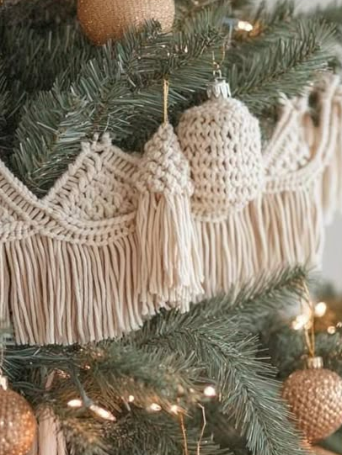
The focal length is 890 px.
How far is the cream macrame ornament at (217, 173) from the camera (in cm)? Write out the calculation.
Edge pixels: (213, 81), (248, 285)
Actual span: about 15.5 cm
Span in the image = sqrt((248 - 213)^2 + (285 - 81)^2) = 207 px
Distance from the camera = focal length * actual span / span in the image = 890 * 15.5 / 207 = 66.6 cm
